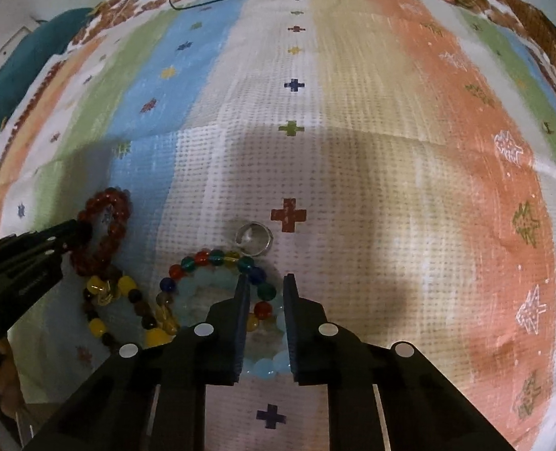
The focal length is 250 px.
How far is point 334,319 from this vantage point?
118mm

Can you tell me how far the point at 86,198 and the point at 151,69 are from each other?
17.5 centimetres

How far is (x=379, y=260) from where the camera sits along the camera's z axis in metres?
0.12

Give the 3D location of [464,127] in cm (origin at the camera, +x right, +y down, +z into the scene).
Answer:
(15.2, -7.9, 14.7)

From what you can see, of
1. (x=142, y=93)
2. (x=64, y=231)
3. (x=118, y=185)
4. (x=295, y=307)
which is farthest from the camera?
(x=142, y=93)

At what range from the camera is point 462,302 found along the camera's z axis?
110 millimetres

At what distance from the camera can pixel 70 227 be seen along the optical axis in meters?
0.13

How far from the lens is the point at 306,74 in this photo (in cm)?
18.0

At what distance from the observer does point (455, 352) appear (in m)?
0.10

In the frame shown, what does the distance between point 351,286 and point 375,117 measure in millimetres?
119

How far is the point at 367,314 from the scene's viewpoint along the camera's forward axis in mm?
116

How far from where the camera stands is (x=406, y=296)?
117mm

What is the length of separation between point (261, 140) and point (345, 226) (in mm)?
79

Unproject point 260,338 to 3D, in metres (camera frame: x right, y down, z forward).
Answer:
(-0.009, 0.059, 0.119)

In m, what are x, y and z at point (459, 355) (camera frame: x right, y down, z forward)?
(0.106, 0.075, 0.099)

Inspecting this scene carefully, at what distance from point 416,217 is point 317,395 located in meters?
0.11

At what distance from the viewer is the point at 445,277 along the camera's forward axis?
117 millimetres

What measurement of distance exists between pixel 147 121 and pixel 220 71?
8.3cm

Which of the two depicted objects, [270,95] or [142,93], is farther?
[142,93]

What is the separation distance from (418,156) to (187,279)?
166 mm

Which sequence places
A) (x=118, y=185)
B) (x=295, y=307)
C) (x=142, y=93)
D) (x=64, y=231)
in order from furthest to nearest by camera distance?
1. (x=142, y=93)
2. (x=118, y=185)
3. (x=64, y=231)
4. (x=295, y=307)

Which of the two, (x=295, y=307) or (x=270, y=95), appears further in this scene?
(x=270, y=95)

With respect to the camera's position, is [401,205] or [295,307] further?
[401,205]
